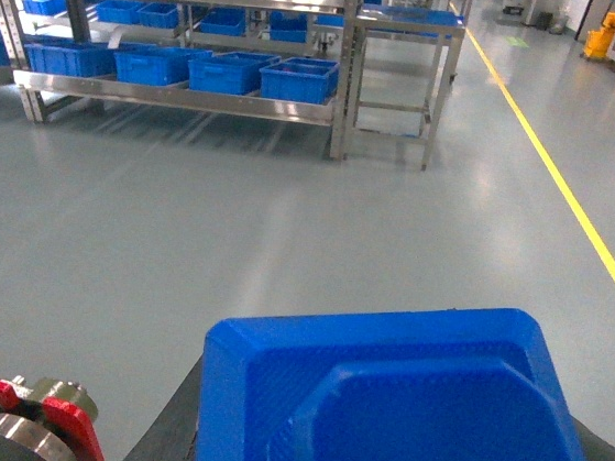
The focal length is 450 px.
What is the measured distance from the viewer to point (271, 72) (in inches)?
92.63

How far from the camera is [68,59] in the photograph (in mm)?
2497

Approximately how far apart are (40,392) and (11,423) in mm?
38

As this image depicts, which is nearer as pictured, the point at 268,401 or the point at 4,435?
the point at 268,401

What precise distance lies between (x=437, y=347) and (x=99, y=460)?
432 mm

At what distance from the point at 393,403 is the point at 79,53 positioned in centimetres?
291.6

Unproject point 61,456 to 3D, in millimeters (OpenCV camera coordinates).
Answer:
(-204, 187, 357)

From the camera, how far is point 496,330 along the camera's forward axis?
0.216 feet

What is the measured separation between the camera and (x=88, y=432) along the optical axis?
1.231ft

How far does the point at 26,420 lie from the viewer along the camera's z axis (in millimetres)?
359

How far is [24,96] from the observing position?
8.997 feet

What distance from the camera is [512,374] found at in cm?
6.2

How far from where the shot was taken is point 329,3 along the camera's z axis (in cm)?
210.8

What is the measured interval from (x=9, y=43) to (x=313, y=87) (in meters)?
1.798

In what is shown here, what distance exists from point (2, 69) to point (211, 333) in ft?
10.647

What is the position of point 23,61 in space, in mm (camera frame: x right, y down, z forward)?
(-1688, -1009, 2622)

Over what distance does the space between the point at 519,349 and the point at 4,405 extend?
45.2 cm

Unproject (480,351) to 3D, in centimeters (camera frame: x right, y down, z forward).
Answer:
(2.5, 1.8, 6.5)

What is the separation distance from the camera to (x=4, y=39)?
254.8 centimetres

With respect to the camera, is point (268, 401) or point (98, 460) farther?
point (98, 460)
